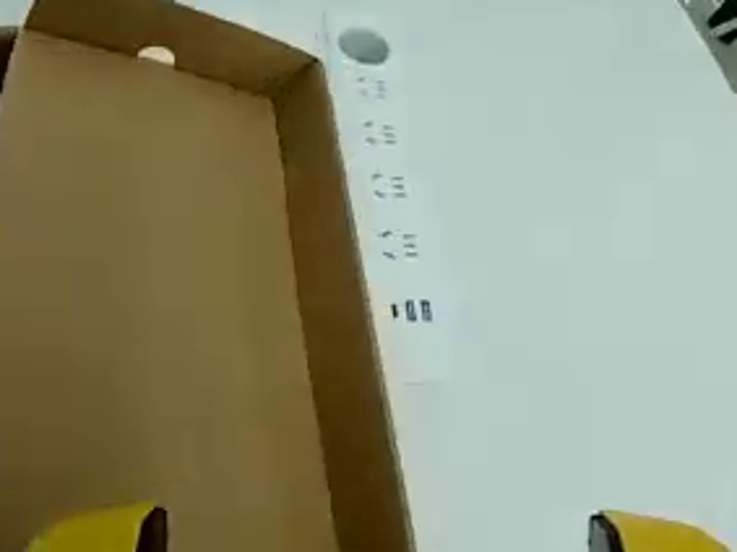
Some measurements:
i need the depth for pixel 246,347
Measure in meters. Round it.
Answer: 0.23
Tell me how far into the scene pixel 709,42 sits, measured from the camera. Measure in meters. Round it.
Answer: 2.60
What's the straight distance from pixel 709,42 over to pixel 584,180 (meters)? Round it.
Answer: 3.16
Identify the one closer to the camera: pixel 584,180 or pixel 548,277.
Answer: pixel 548,277
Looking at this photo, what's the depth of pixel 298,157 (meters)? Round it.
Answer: 0.28
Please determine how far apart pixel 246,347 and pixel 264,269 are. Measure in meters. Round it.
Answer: 0.04
